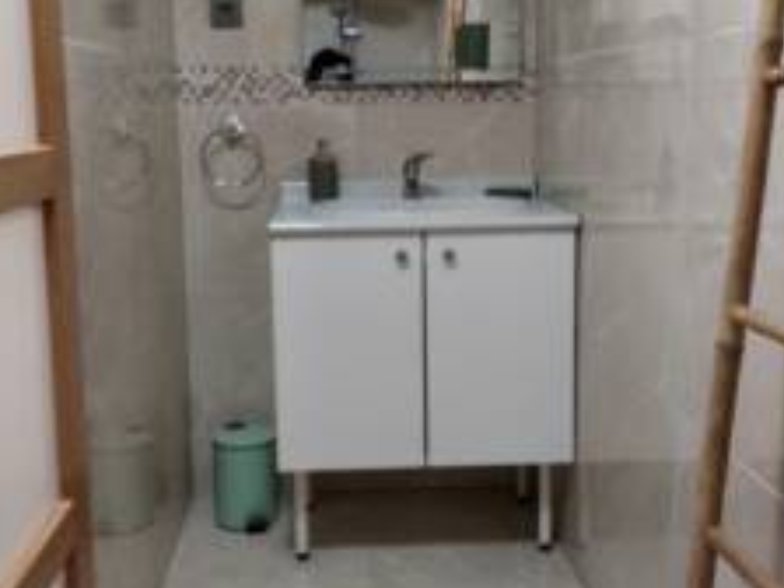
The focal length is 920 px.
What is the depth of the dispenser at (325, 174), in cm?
237.5
